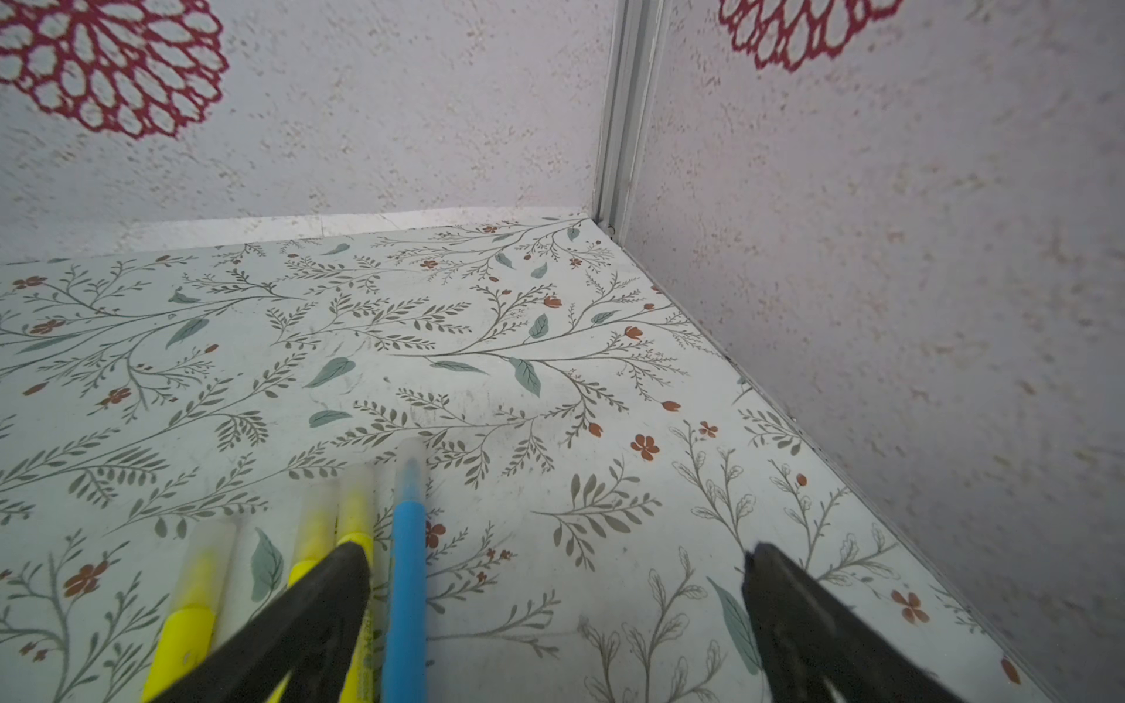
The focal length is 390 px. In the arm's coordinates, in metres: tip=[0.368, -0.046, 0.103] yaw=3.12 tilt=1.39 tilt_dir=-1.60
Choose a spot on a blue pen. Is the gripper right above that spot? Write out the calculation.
Blue pen: pixel (404, 662)
Where the gripper would land: (549, 692)
Gap right in the picture ≈ -0.054 m
Gap up in the picture ≈ 0.004 m
Picture right, in the arm's axes = (cos(yaw), sin(yaw)) = (cos(3.12), sin(3.12)) = (-1.000, 0.022)
Picture up, in the arm's axes = (-sin(yaw), cos(yaw)) = (-0.022, -1.000)
Move = gap right × picture right + gap up × picture up = -0.054 × (-1.000, 0.022) + 0.004 × (-0.022, -1.000) = (0.054, -0.005) m
Goal = tip + move = (0.368, -0.046) + (0.054, -0.005) = (0.422, -0.051) m
Length of the move = √(0.054² + (-0.005)²) = 0.054 m
Lined up (within 0.02 m)? 0.054 ≥ 0.02, so no
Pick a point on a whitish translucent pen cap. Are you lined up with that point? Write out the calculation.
Whitish translucent pen cap: pixel (412, 474)
Where the gripper would land: (549, 692)
Gap right in the picture ≈ -0.076 m
Gap up in the picture ≈ 0.082 m
Picture right, in the arm's axes = (cos(yaw), sin(yaw)) = (cos(3.12), sin(3.12)) = (-1.000, 0.022)
Picture up, in the arm's axes = (-sin(yaw), cos(yaw)) = (-0.022, -1.000)
Move = gap right × picture right + gap up × picture up = -0.076 × (-1.000, 0.022) + 0.082 × (-0.022, -1.000) = (0.074, -0.084) m
Goal = tip + move = (0.368, -0.046) + (0.074, -0.084) = (0.442, -0.130) m
Length of the move = √(0.074² + (-0.084)²) = 0.112 m
Lined up (within 0.02 m)? 0.112 ≥ 0.02, so no
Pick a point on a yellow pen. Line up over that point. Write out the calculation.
Yellow pen: pixel (189, 625)
Where the gripper would land: (549, 692)
Gap right in the picture ≈ -0.137 m
Gap up in the picture ≈ 0.012 m
Picture right, in the arm's axes = (cos(yaw), sin(yaw)) = (cos(3.12), sin(3.12)) = (-1.000, 0.022)
Picture up, in the arm's axes = (-sin(yaw), cos(yaw)) = (-0.022, -1.000)
Move = gap right × picture right + gap up × picture up = -0.137 × (-1.000, 0.022) + 0.012 × (-0.022, -1.000) = (0.137, -0.015) m
Goal = tip + move = (0.368, -0.046) + (0.137, -0.015) = (0.505, -0.061) m
Length of the move = √(0.137² + (-0.015)²) = 0.138 m
Lined up to begin with (within 0.02 m)? 0.138 ≥ 0.02, so no
